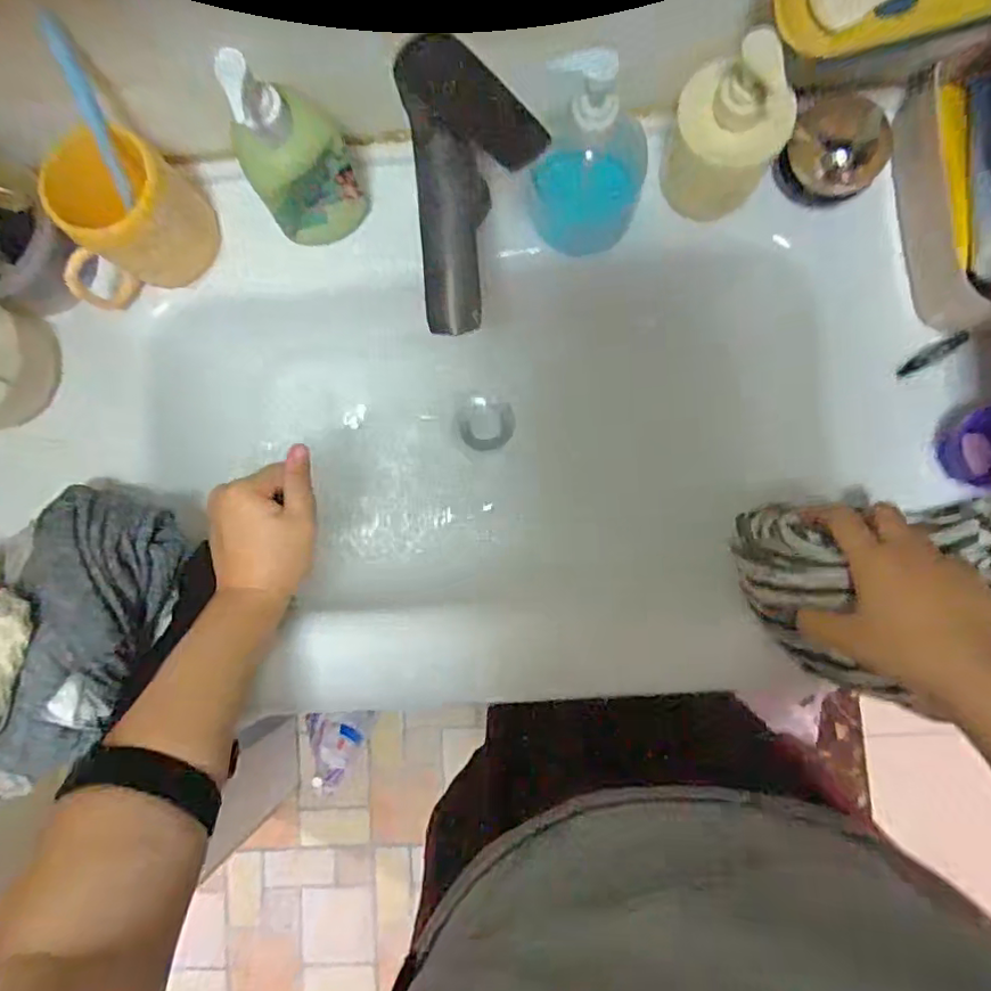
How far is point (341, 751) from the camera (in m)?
1.158
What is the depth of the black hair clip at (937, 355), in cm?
48.9
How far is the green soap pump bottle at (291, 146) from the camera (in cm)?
44.3
